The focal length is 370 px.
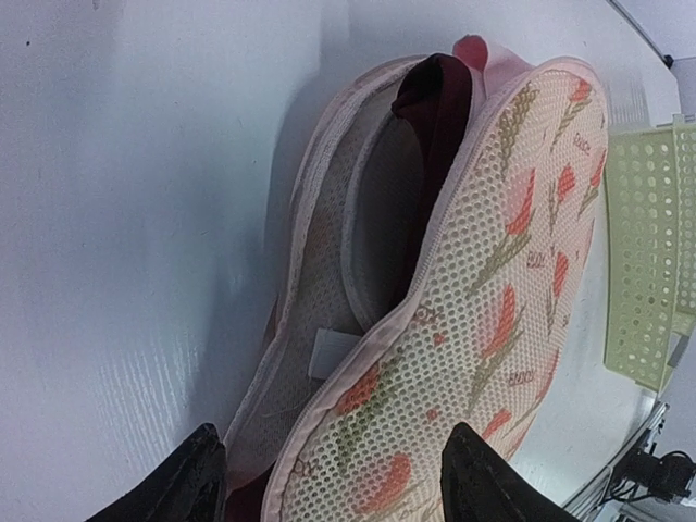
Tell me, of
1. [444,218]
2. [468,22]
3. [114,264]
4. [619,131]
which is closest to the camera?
[444,218]

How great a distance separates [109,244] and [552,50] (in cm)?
34.6

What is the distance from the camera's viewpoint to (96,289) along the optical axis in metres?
0.133

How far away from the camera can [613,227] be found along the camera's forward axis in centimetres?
30.3

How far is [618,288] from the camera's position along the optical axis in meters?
0.315

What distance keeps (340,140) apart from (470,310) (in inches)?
3.26

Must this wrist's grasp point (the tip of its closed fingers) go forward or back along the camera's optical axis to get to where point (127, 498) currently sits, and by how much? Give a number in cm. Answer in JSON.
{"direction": "back", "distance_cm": 3.9}

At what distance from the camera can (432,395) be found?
128 millimetres

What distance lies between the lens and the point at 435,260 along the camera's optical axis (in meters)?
0.117

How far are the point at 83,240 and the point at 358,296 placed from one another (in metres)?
0.121

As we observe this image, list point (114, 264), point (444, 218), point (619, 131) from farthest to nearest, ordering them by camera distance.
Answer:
point (619, 131) → point (114, 264) → point (444, 218)

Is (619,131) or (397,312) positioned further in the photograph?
(619,131)

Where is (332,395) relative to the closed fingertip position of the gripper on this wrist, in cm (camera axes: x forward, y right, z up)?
(2.5, -0.1, 0.6)

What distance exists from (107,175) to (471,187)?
14.0 centimetres

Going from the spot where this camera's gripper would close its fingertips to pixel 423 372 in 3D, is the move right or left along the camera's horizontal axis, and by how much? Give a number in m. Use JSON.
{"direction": "right", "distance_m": 0.031}

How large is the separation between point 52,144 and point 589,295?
41.8 centimetres

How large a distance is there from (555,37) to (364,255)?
278mm

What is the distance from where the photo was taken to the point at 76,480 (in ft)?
0.429

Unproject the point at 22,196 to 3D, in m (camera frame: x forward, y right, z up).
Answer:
(0.114, -0.131, 0.025)

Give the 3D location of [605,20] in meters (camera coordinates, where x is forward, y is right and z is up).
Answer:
(0.300, 0.316, 0.280)

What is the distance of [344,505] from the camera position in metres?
0.119

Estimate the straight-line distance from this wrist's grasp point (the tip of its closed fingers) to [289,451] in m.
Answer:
0.030

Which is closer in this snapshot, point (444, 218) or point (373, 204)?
point (444, 218)

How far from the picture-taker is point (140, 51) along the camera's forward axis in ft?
0.421

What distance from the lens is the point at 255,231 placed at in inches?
6.33

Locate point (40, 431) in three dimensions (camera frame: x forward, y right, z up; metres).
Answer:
(0.123, -0.142, -0.083)

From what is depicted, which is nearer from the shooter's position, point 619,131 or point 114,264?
point 114,264
